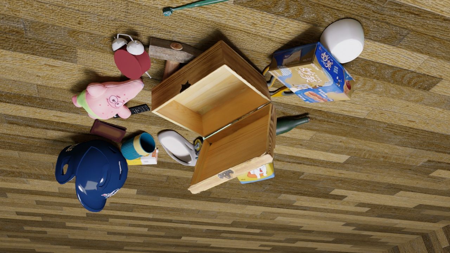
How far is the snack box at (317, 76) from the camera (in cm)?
92.8
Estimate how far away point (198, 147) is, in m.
1.251
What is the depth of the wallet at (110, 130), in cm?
120.8
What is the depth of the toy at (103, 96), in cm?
100.8
